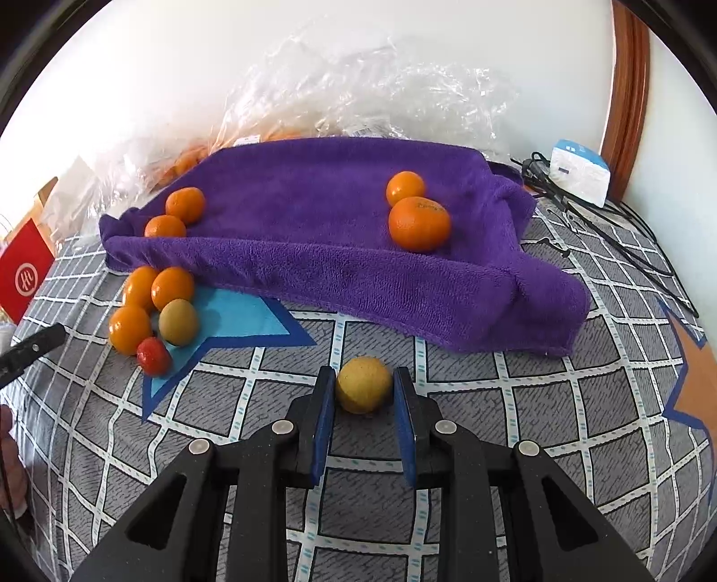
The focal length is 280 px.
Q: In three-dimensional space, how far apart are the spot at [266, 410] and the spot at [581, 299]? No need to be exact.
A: Measured point to point, the spot at [266, 410] and the spot at [581, 299] are 0.17 m apart.
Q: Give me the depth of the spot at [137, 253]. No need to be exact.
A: Along the camera's viewing axis, the spot at [137, 253] is 0.17 m out.
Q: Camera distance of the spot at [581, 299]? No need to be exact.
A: Measured from the camera, the spot at [581, 299] is 0.12 m away.
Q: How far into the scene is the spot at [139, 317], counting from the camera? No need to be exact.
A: The spot at [139, 317] lies at roughly 0.13 m from the camera.
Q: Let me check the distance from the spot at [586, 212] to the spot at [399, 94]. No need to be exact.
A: The distance of the spot at [586, 212] from the spot at [399, 94] is about 0.29 m.
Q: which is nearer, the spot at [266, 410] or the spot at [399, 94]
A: Looking at the spot at [266, 410] and the spot at [399, 94], the camera sits closer to the spot at [266, 410].
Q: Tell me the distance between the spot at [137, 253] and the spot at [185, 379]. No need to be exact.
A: distance from the spot at [137, 253] to the spot at [185, 379] is roughly 0.12 m
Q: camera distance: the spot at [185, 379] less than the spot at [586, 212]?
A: yes
